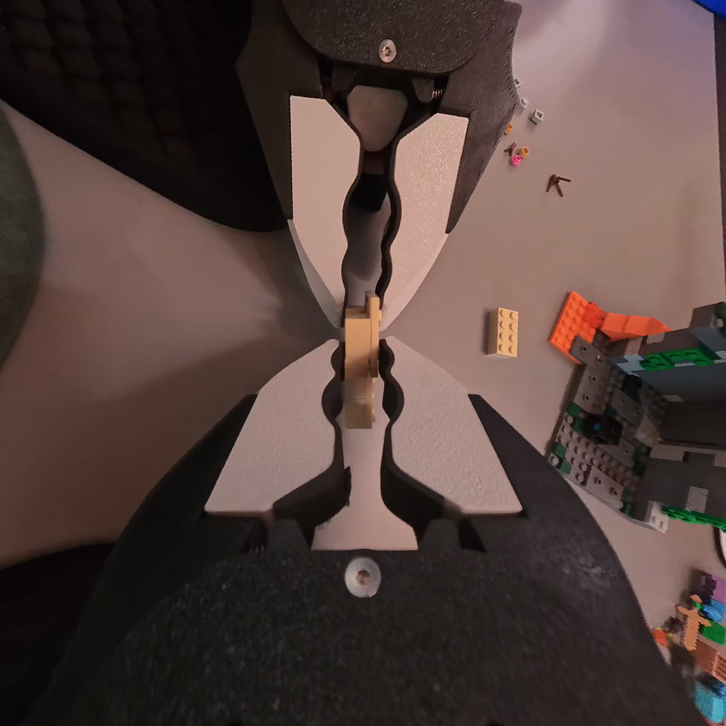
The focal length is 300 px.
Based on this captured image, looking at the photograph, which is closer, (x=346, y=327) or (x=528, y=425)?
(x=346, y=327)

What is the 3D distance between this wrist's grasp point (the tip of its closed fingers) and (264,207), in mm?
97

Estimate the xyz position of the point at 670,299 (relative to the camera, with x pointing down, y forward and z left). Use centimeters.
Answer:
(-5.7, 27.2, -27.5)

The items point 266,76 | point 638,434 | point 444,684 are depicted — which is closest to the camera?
point 444,684

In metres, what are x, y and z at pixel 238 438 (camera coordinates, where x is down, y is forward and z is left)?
(0.020, 0.080, 0.033)

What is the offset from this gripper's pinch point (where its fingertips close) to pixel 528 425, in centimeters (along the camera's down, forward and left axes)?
(5.2, 6.8, -11.5)

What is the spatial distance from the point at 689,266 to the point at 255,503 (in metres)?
0.415

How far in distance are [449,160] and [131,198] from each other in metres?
0.162

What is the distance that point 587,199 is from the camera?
0.853ft

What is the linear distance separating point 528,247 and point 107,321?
27.6 cm

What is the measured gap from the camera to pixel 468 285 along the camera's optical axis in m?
0.214

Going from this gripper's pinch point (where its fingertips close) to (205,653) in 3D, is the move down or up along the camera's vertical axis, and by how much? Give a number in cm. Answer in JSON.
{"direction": "down", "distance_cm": 4.8}

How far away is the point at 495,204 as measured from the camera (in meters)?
0.231

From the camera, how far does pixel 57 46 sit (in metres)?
0.143

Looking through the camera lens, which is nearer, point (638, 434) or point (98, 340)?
point (98, 340)

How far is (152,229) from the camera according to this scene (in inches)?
6.38

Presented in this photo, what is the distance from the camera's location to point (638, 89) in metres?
0.301

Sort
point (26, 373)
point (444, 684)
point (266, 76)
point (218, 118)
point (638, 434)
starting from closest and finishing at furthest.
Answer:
point (444, 684), point (266, 76), point (26, 373), point (218, 118), point (638, 434)

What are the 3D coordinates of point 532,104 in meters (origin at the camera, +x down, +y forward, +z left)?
(-0.218, 0.257, -0.143)

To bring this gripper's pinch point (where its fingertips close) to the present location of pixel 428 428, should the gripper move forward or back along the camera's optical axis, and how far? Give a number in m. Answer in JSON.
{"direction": "back", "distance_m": 0.062}

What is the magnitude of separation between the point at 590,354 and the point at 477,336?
9.4cm

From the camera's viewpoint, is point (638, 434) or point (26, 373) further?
point (638, 434)

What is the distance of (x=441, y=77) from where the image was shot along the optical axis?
11.1 cm

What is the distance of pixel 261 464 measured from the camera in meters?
0.072

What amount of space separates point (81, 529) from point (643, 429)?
354 mm

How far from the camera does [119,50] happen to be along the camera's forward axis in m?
0.151

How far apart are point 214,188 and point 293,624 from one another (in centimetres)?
18.4
